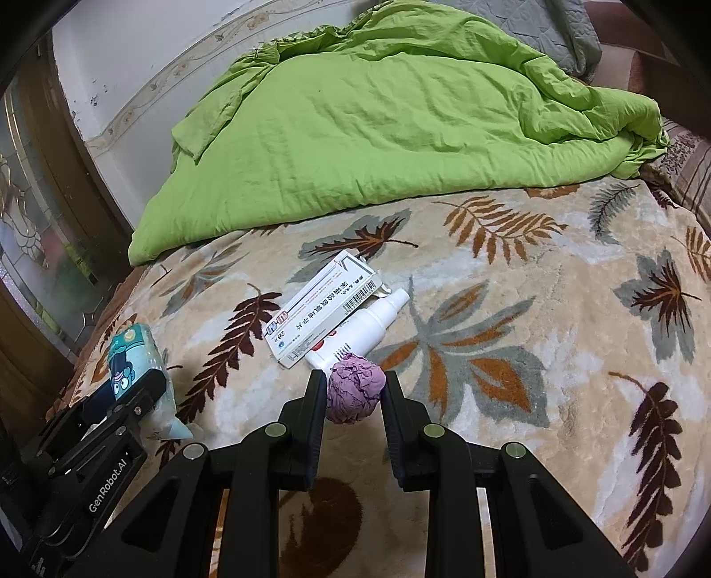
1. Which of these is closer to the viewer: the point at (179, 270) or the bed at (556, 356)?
the bed at (556, 356)
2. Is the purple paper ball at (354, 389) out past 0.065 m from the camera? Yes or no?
yes
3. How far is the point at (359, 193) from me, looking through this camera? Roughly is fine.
0.38 m
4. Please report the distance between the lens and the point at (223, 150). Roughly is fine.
0.42 m
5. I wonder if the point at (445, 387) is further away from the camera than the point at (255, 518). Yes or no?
yes
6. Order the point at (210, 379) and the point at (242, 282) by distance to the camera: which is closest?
the point at (210, 379)
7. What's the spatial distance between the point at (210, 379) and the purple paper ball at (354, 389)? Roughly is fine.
0.19 m
